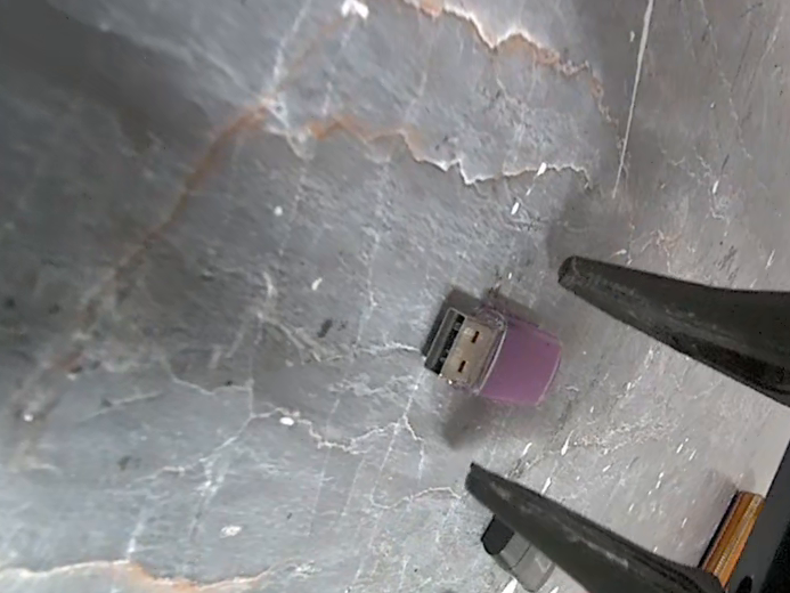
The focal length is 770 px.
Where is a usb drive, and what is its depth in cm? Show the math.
Position in the image: (487, 349)
Edges: (477, 392), (507, 312)
Size in the image = sqrt((507 - 477)^2 + (392 - 312)^2) = 85 px
True size ≈ 1.7 cm
Depth = focal length * true size / size in the image = 770 * 1.7 / 85 = 15.4 cm
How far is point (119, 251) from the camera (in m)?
0.086
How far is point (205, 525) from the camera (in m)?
0.117
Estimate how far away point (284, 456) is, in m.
0.126
